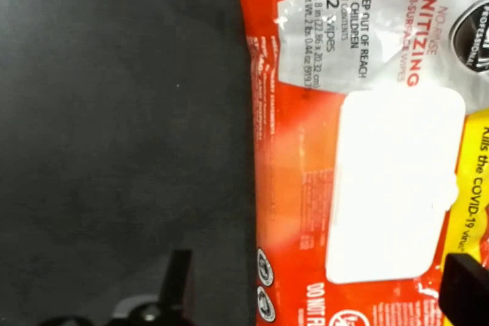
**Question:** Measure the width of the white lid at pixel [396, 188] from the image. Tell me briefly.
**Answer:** My estimate is 0.065 m.

